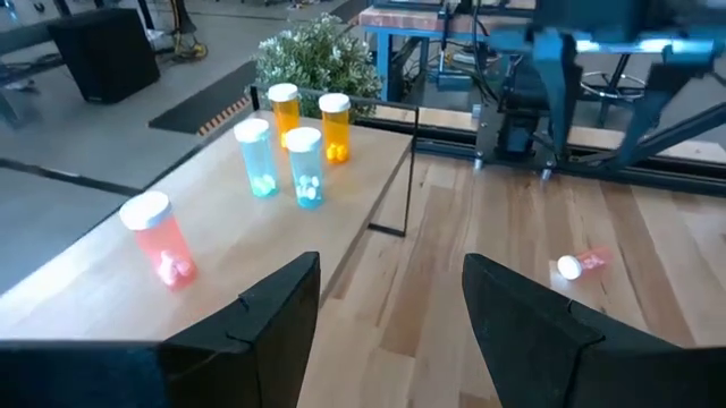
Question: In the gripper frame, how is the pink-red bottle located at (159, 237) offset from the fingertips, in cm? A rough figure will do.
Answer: left: 13 centimetres, then down: 4 centimetres, then forward: 10 centimetres

